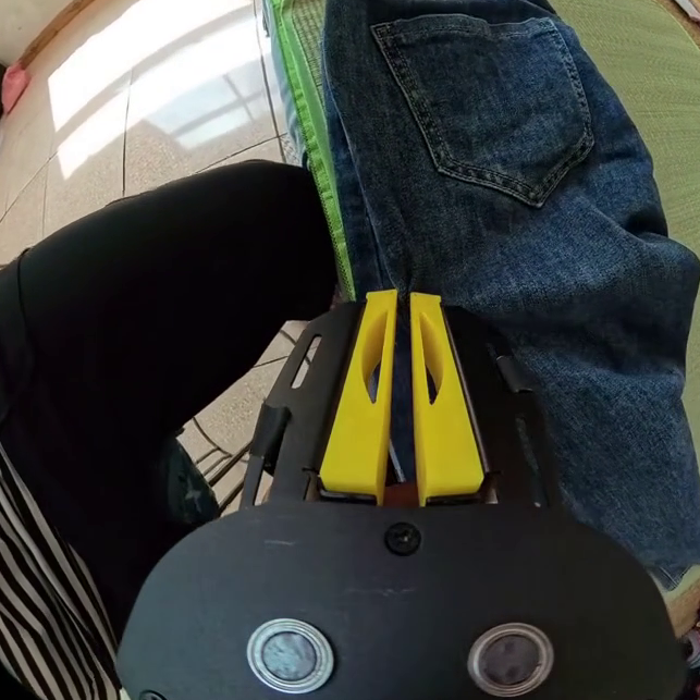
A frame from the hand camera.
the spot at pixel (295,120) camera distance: 21.7cm
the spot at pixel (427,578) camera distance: 4.4cm
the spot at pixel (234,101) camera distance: 83.0cm
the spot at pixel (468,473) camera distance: 6.3cm
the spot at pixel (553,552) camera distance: 4.1cm
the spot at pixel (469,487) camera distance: 6.1cm
